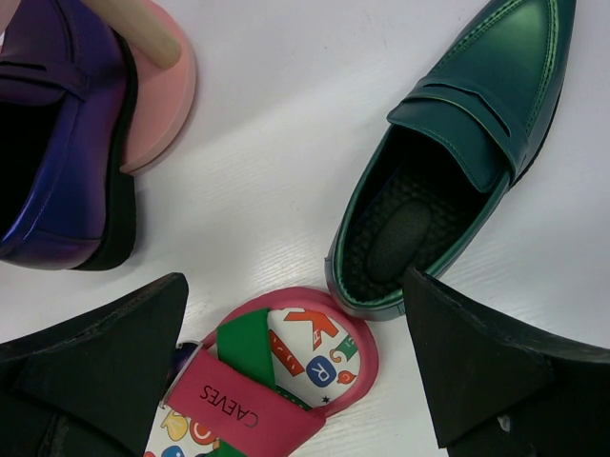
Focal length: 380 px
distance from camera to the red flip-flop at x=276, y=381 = 29.2 cm
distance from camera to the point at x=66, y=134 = 26.7 cm
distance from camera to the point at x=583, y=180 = 28.7 cm
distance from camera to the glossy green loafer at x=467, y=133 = 22.7 cm
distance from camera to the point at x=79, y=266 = 30.8 cm
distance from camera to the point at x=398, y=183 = 28.0 cm
